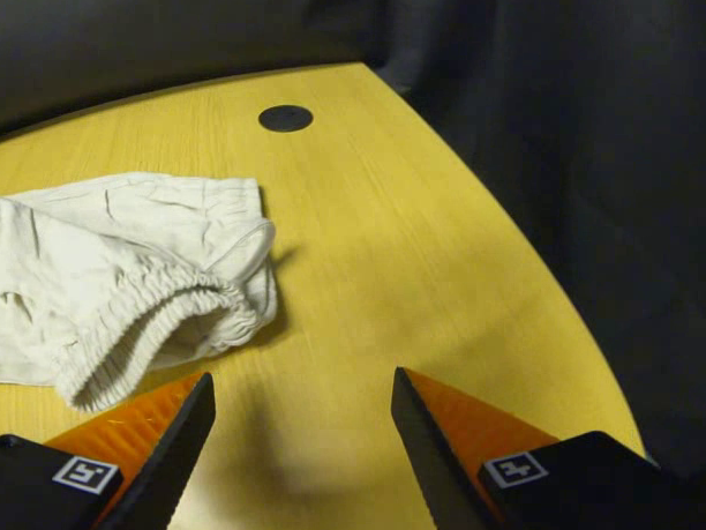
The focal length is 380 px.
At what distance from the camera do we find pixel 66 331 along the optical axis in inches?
6.39

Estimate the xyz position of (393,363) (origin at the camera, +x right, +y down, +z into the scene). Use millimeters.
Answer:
(25, 64, 206)

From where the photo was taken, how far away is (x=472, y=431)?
0.339 feet

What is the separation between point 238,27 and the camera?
1.111 feet

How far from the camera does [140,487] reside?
65 millimetres

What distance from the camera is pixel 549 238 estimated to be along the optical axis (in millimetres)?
528

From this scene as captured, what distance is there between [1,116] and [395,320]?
0.544 m

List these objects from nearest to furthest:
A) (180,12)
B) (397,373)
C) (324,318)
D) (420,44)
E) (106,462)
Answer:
1. (106,462)
2. (397,373)
3. (324,318)
4. (180,12)
5. (420,44)

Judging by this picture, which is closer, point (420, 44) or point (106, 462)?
point (106, 462)

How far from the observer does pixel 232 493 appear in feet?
0.490

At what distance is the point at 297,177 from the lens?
0.294m

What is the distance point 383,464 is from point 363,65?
1.690 feet

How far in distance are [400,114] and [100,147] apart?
329 millimetres

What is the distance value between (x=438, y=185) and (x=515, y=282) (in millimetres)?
114

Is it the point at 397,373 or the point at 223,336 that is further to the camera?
the point at 223,336

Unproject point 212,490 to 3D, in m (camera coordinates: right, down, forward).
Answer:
(-0.065, 0.136, 0.149)

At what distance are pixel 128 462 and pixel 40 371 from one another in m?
0.158

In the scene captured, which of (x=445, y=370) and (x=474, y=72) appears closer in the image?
(x=445, y=370)

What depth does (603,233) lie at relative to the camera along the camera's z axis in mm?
429

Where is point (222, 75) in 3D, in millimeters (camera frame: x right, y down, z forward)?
(-161, -271, 391)

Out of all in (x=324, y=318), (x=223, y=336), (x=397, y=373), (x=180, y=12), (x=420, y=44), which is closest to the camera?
(x=397, y=373)

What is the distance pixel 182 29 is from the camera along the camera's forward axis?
1.019 ft

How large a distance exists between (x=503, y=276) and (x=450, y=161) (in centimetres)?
14.1
